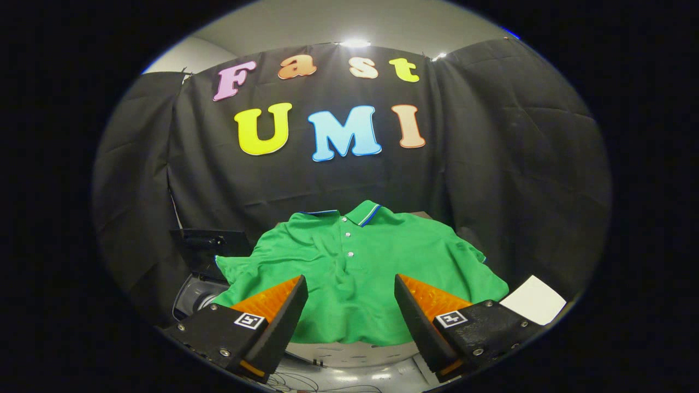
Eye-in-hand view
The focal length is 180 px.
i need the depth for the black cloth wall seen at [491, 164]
690 millimetres

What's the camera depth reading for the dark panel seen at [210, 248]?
393 millimetres

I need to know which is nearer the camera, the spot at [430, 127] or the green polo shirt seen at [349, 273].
the green polo shirt seen at [349, 273]

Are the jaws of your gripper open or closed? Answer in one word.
Open

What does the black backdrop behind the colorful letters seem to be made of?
It seems to be made of fabric.

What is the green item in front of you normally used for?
It is a shirt, normally worn on the upper body.

